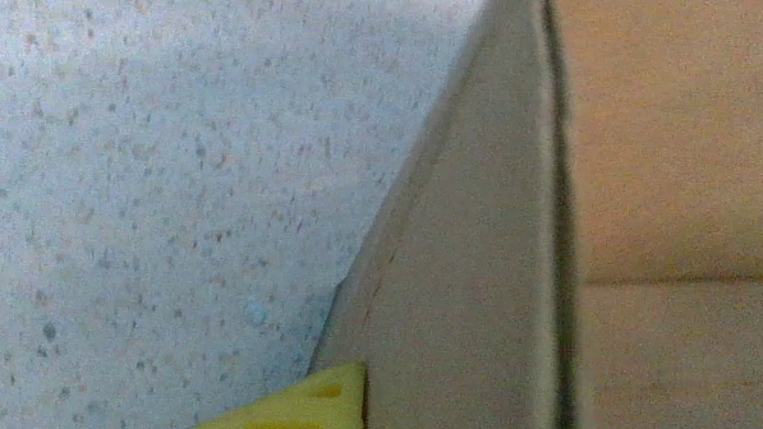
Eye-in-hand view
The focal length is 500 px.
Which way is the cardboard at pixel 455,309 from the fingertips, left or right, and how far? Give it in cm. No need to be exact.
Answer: right by 1 centimeter
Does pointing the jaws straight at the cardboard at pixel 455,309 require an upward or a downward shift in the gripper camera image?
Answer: up
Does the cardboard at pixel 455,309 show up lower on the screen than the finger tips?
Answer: no
